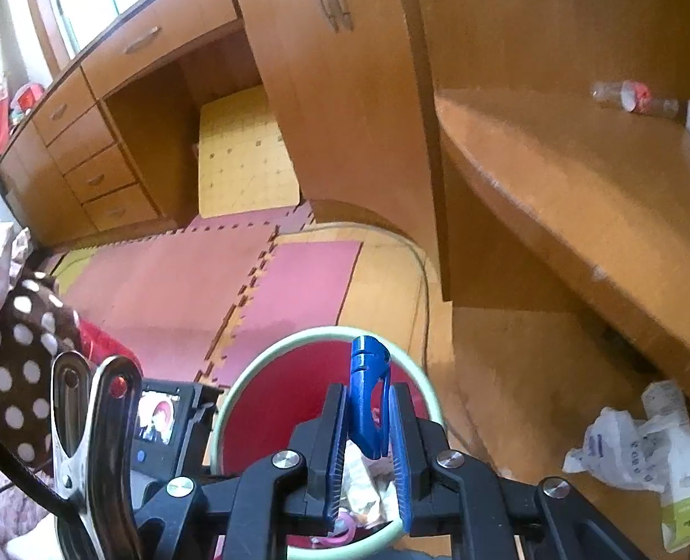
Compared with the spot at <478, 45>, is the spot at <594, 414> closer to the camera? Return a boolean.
False
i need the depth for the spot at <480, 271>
About 0.458m.
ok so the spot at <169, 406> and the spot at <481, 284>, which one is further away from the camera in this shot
The spot at <481, 284>.
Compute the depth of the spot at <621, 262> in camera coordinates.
About 0.109m.
